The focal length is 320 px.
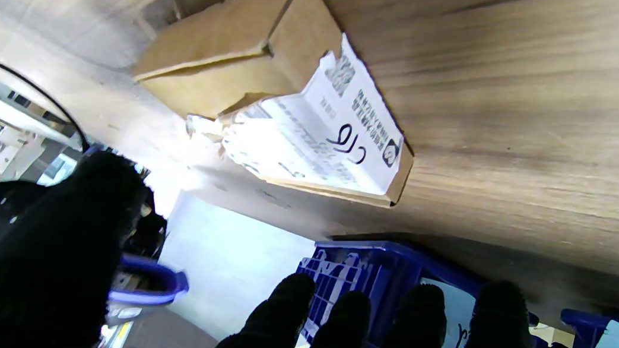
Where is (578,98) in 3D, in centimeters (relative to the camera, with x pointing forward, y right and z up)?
(9.9, 8.3, 2.3)

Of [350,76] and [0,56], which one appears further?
[0,56]

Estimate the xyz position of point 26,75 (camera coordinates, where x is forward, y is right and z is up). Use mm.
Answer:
(456, -392, 136)

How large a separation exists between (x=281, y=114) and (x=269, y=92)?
1.2cm

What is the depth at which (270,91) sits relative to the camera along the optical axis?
0.388 feet

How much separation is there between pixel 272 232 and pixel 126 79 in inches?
23.98

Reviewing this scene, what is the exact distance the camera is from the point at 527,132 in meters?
0.12

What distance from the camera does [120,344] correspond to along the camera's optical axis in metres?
0.95

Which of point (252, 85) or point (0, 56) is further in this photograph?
point (0, 56)

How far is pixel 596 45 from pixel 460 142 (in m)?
0.07

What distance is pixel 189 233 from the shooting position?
3.333 ft

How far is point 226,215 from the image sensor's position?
96.2 centimetres

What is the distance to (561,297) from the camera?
0.27m

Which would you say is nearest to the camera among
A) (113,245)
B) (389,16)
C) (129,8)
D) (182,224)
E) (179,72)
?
(113,245)

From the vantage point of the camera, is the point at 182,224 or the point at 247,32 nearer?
the point at 247,32

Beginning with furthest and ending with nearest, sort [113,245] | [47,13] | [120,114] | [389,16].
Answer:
1. [120,114]
2. [47,13]
3. [389,16]
4. [113,245]

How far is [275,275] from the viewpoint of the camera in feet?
2.56

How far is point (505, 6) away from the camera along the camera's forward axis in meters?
0.09

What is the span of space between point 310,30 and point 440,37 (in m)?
0.04

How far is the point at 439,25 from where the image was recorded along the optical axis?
0.331 ft

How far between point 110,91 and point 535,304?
0.49m

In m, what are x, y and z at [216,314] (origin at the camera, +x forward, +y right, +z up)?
(0.820, -0.239, -0.363)

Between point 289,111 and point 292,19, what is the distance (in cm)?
3.2
